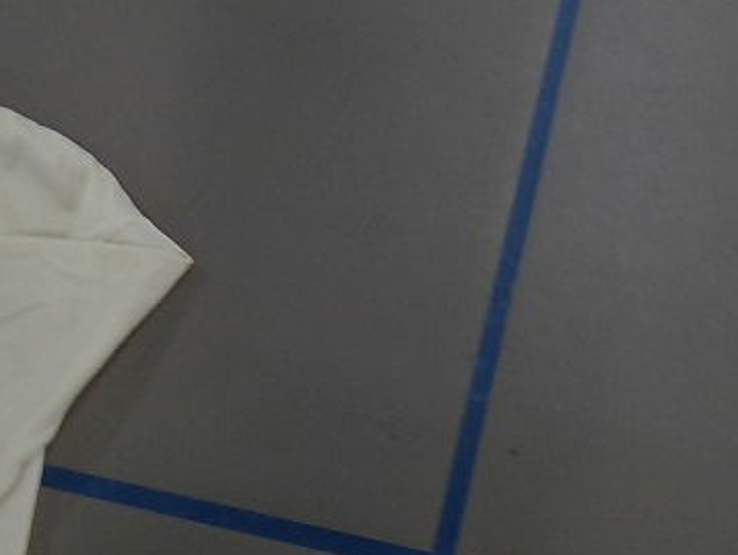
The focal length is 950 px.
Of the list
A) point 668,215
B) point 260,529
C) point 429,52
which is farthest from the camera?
point 429,52

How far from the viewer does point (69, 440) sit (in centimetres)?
42.9

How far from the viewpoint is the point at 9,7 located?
0.503 metres

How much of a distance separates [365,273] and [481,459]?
10.2cm

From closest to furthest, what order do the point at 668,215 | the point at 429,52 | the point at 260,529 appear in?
the point at 260,529, the point at 668,215, the point at 429,52

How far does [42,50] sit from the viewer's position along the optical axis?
49.5 centimetres

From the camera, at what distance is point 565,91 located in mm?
481

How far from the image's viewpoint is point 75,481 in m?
0.423

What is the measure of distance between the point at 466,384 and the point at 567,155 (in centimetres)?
12.6

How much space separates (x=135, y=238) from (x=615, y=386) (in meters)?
0.234

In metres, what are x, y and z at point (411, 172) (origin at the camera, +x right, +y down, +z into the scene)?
(0.021, -0.051, 0.469)

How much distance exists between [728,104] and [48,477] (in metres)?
0.370

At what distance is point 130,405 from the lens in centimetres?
43.4

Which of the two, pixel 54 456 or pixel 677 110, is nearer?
pixel 54 456

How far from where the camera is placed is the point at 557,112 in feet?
1.567

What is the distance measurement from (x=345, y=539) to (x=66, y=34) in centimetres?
29.1

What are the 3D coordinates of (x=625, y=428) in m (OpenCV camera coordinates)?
(0.116, 0.068, 0.426)

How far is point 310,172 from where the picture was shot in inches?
18.50

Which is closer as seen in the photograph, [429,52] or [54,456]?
[54,456]

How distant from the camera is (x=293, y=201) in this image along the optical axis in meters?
0.465

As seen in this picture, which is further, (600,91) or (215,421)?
(600,91)

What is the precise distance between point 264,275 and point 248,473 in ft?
0.308

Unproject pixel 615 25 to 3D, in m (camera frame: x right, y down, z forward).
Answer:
(0.125, -0.127, 0.493)
